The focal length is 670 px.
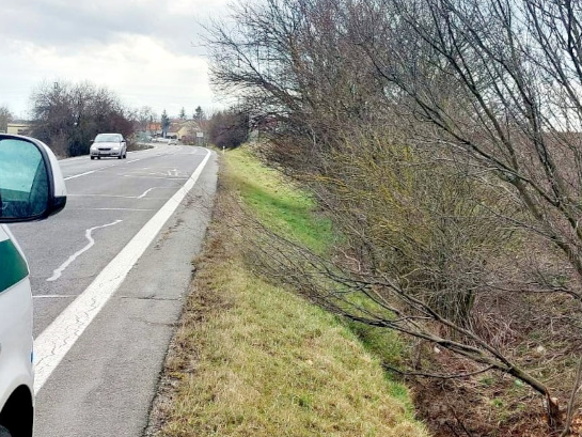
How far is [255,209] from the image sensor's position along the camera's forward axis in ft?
54.5

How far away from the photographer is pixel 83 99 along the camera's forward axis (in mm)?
53028

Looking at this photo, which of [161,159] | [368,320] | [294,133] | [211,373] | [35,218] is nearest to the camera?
[35,218]

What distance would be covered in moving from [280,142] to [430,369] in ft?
42.3

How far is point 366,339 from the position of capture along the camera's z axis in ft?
32.0

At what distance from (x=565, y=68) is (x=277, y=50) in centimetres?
1542

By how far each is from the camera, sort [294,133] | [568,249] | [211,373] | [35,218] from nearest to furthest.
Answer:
1. [35,218]
2. [211,373]
3. [568,249]
4. [294,133]

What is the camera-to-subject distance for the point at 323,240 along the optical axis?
48.3 ft

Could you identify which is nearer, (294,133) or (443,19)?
(443,19)

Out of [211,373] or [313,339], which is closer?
[211,373]

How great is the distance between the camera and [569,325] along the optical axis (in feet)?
25.5

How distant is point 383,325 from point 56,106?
4655cm

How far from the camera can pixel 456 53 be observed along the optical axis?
7906 millimetres

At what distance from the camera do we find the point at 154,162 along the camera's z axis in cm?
3150

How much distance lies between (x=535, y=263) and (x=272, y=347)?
3368 millimetres

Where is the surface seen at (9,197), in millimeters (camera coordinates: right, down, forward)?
(-809, -62, 2055)

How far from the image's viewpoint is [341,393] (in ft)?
21.7

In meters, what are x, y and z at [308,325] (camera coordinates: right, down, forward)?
(0.23, 1.34, 8.49)

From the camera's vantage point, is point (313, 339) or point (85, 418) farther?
point (313, 339)

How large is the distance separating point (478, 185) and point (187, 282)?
4.05m

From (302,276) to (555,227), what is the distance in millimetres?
3739

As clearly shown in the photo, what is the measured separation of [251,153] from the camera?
26.9m

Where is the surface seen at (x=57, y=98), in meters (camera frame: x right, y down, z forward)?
(-16.95, -8.76, 51.59)
